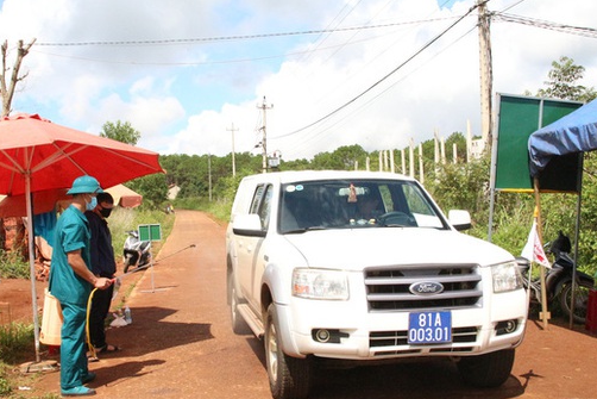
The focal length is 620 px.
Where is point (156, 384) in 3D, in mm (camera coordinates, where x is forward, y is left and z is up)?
(5676, 1328, -1723)

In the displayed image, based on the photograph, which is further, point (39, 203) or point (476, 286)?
point (39, 203)

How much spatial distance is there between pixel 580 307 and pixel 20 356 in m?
6.90

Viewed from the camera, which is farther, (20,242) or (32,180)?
(20,242)

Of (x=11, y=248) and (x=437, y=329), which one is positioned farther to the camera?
(x=11, y=248)

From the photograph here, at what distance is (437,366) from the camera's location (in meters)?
6.03

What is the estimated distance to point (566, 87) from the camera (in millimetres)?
24729

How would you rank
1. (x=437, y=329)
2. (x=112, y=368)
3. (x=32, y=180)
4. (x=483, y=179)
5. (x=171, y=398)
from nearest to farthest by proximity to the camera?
(x=437, y=329)
(x=171, y=398)
(x=112, y=368)
(x=32, y=180)
(x=483, y=179)

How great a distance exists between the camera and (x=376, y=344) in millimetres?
4369

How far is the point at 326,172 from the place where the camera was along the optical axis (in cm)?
635

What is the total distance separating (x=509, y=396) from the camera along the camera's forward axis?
5069mm

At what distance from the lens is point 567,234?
33.7 feet

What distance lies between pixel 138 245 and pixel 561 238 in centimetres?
754

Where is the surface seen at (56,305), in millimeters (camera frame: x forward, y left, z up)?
(6074, 2433, -1063)

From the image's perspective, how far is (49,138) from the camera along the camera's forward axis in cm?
578

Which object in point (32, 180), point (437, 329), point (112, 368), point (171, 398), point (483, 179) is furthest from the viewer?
point (483, 179)

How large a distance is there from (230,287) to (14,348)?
2.72 m

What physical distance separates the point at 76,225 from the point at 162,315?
417 cm

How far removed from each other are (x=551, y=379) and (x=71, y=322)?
4309 millimetres

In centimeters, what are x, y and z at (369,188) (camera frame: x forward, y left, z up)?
(609, -68, 10)

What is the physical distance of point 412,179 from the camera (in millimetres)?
6488

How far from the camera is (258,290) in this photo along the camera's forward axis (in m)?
5.57

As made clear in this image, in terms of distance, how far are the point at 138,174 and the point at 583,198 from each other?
6863 millimetres
